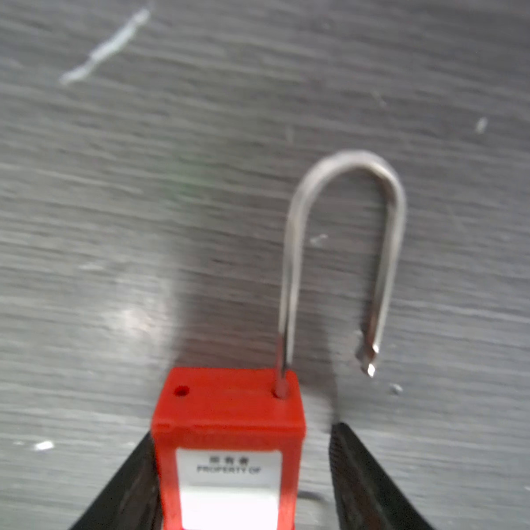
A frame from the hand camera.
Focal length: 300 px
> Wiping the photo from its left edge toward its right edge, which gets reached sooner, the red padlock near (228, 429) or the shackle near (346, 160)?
The red padlock.
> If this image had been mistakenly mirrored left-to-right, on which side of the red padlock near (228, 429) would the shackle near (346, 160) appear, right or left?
Left.
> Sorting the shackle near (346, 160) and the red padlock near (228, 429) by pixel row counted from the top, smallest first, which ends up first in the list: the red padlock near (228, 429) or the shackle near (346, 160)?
The shackle.
